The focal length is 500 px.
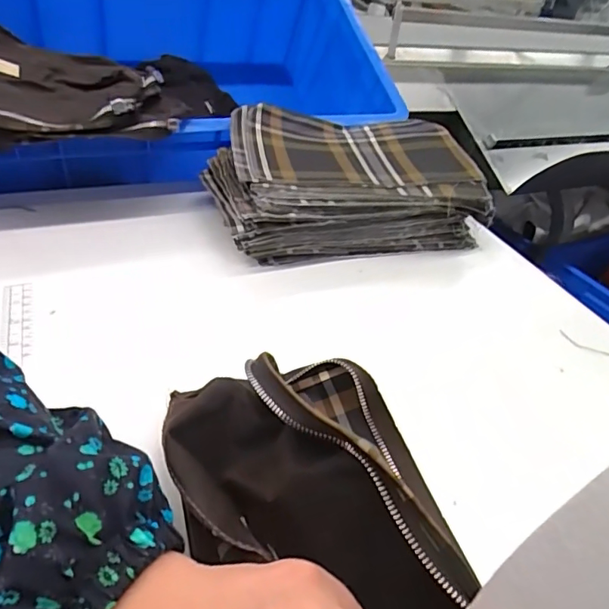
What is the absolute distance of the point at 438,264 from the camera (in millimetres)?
520

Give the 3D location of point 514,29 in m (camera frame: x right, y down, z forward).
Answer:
(0.513, -0.673, 1.213)

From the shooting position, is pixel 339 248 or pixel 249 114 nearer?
pixel 339 248

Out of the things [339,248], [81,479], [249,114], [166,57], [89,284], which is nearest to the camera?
[81,479]

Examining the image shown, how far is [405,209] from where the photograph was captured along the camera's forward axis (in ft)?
1.669

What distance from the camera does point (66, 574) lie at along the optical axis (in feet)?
0.596

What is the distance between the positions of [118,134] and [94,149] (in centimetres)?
6.0

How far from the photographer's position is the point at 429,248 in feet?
1.754

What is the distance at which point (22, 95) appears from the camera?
1.588 ft

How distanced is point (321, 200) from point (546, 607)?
419mm

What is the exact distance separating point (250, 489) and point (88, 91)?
0.463m

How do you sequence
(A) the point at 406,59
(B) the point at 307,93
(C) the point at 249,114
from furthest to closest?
(A) the point at 406,59
(B) the point at 307,93
(C) the point at 249,114

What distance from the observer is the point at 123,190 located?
56.9 cm

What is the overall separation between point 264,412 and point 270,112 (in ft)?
1.276

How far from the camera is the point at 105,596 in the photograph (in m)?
0.185

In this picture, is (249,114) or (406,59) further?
(406,59)

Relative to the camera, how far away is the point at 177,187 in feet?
1.942

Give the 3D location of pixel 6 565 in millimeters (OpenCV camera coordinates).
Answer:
(-106, 93, 176)

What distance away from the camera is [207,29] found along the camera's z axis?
0.844 m

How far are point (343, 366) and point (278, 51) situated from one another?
2.404 feet

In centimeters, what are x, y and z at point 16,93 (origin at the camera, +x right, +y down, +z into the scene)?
(-28.1, -20.6, 48.2)

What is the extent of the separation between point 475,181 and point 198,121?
1.021 feet

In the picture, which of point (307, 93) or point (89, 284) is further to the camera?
point (307, 93)
